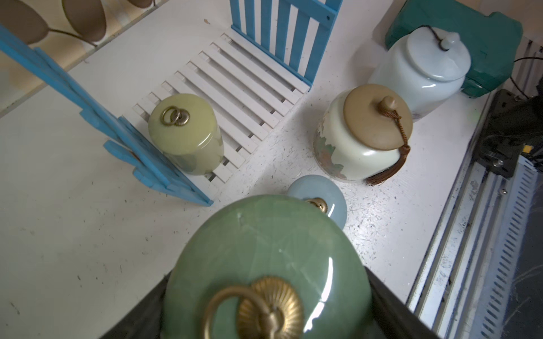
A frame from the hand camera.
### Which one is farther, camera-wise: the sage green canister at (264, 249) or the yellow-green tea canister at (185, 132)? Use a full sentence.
In this photo, of the sage green canister at (264, 249) and the yellow-green tea canister at (185, 132), the more distant one is the yellow-green tea canister.

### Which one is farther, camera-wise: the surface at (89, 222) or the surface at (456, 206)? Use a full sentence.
In this photo, of the surface at (89, 222) and the surface at (456, 206), the more distant one is the surface at (456, 206).

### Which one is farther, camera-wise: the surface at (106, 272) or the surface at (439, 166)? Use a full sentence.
In this photo, of the surface at (106, 272) and the surface at (439, 166), the more distant one is the surface at (439, 166).

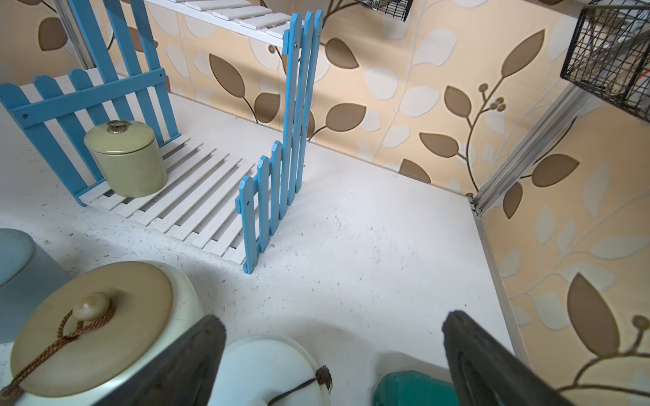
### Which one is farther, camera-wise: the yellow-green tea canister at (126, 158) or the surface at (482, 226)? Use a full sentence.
In this photo, of the yellow-green tea canister at (126, 158) and the surface at (482, 226), the more distant one is the surface at (482, 226).

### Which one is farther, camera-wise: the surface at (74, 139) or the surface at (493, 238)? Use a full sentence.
In this photo, of the surface at (74, 139) and the surface at (493, 238), the more distant one is the surface at (493, 238).

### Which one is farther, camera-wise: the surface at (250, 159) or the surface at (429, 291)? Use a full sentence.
In this photo, of the surface at (250, 159) and the surface at (429, 291), the more distant one is the surface at (250, 159).

